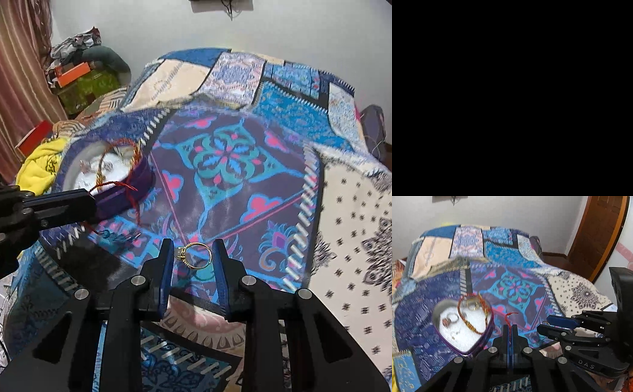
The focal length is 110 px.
distance camera to pixel x=418, y=287 (cm):
19.6
camera depth of pixel x=572, y=276 (cm):
34.7
closer one (the purple heart-shaped box at x=490, y=328, pixel x=436, y=226):
purple heart-shaped box at x=490, y=328
